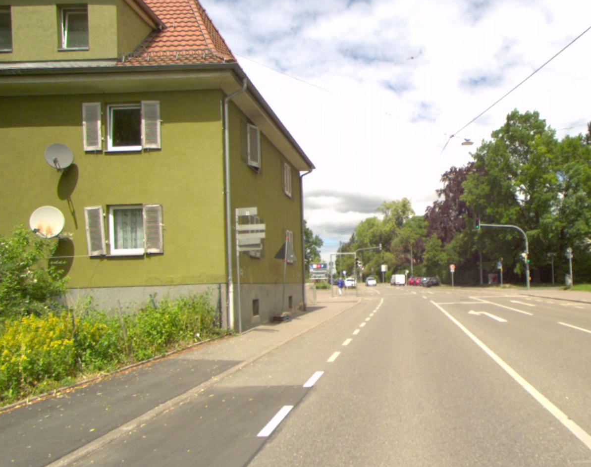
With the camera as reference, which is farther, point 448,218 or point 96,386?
point 448,218

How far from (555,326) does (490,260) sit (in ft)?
145

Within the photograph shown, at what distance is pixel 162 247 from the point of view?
12937 millimetres

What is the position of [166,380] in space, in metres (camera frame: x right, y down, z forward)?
(-2.06, 2.48, 8.07)

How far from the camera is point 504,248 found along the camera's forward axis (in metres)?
47.7

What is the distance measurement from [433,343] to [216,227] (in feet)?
20.9

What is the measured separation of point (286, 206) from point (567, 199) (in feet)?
104

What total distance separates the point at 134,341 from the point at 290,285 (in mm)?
9731

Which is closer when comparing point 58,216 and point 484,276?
point 58,216

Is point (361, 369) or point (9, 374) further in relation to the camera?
point (361, 369)

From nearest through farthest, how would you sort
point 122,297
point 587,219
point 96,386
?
point 96,386 < point 122,297 < point 587,219

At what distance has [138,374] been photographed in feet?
28.1

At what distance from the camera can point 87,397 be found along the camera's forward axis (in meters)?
7.07

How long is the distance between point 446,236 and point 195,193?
61.7 metres

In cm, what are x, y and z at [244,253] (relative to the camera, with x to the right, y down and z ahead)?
(-122, 57, 1273)

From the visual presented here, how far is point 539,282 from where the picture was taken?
46393 millimetres

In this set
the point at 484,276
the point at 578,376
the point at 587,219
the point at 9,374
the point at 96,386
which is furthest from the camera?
the point at 484,276

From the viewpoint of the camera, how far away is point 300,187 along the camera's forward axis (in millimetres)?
21511

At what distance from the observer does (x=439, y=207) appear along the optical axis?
74642mm

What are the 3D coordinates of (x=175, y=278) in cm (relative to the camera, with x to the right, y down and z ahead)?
(-293, 122, 1278)

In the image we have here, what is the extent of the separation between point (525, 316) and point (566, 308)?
4391mm

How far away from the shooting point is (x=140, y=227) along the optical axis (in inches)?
530

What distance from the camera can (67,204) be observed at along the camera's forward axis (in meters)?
13.7
